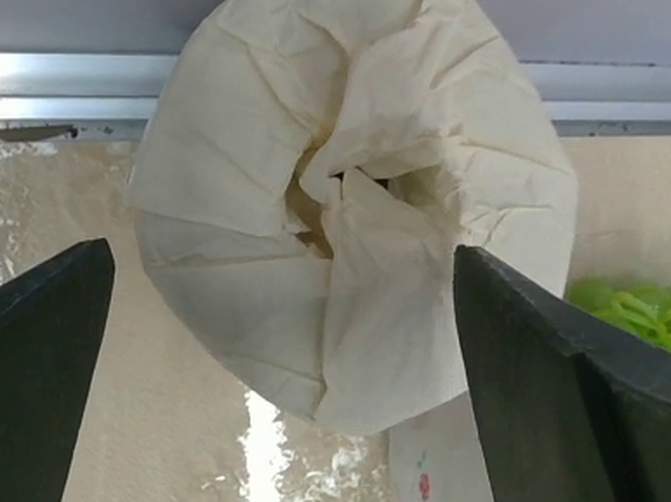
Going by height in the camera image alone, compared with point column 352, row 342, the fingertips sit higher.
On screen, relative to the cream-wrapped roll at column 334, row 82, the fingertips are lower.
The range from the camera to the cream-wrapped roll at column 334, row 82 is 6.6 inches.
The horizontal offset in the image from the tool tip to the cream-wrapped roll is 0.5 inches right.
